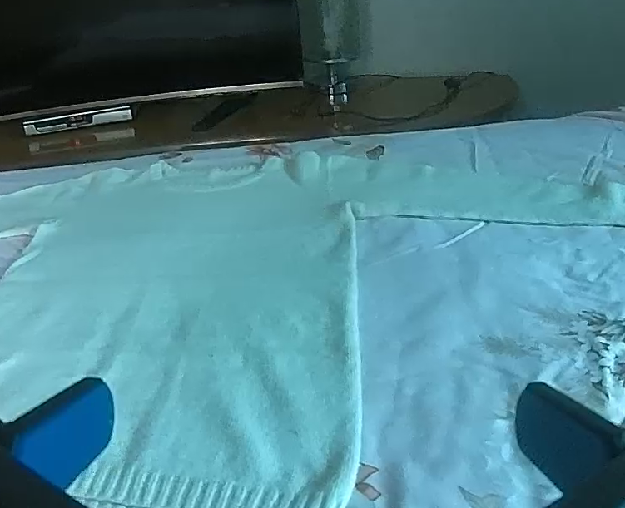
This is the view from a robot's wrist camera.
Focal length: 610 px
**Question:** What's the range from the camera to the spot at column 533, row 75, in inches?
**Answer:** 57.6 inches.

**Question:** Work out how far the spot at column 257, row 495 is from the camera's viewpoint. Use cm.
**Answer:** 34.1 centimetres.

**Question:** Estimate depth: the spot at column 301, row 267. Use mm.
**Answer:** 569 millimetres.

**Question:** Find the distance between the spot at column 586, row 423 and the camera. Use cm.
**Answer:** 10.2 centimetres.

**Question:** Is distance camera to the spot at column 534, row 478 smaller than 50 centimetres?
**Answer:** Yes.

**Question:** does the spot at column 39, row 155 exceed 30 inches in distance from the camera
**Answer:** Yes.

